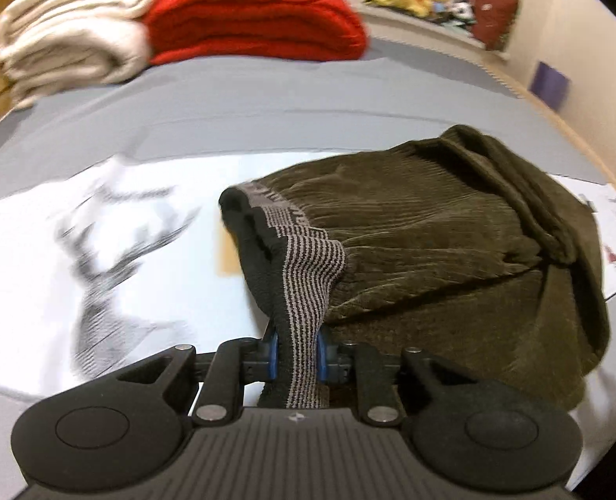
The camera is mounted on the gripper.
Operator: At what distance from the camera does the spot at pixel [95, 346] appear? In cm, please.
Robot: 20.2
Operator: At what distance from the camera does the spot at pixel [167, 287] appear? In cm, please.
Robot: 25.0
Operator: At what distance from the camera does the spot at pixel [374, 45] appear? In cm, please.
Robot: 88.7
